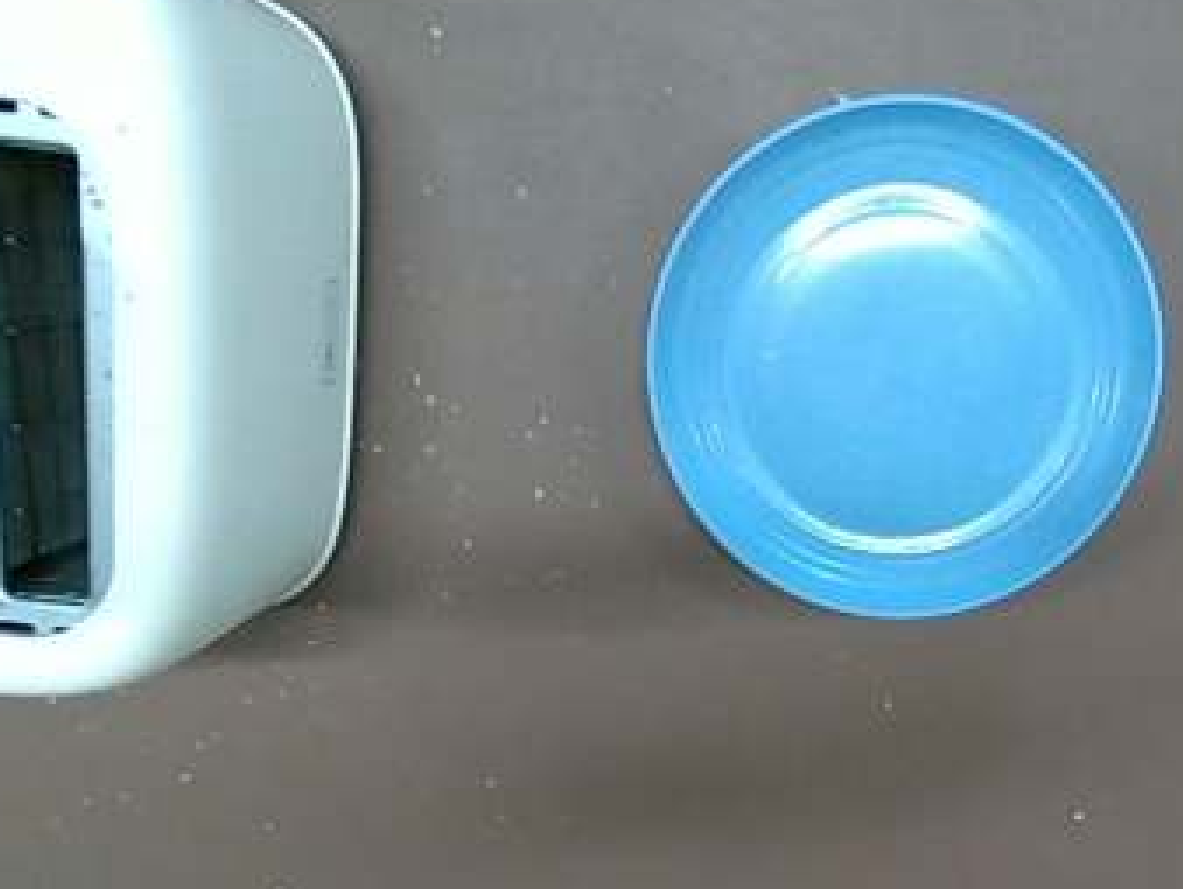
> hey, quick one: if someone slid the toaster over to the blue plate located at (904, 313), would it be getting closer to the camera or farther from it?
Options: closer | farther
farther
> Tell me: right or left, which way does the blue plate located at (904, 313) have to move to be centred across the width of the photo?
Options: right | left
left
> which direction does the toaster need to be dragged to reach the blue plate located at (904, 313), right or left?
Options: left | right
right
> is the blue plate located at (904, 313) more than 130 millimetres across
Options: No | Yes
Yes
